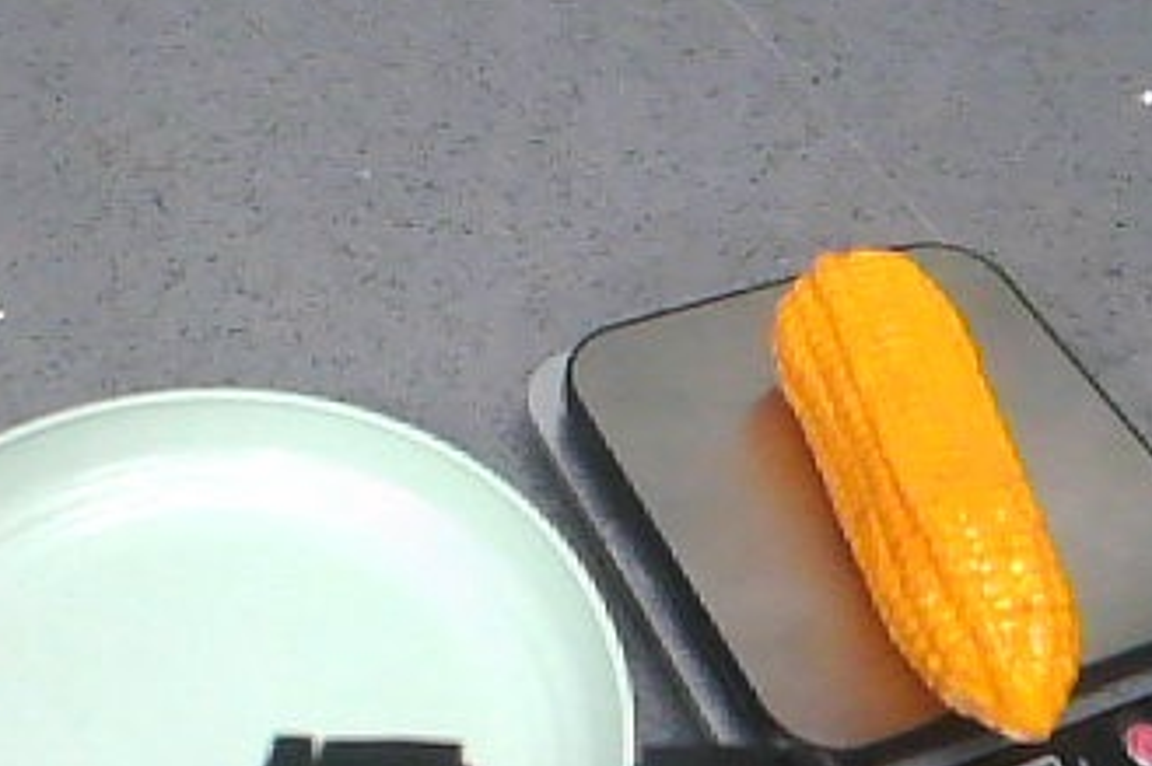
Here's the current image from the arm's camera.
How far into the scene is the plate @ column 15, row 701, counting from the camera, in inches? 16.1 inches.
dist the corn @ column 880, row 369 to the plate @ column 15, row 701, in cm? 22.0 centimeters.
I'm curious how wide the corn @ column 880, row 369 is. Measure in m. 0.043 meters.
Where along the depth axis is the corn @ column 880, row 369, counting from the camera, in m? 0.408 meters.
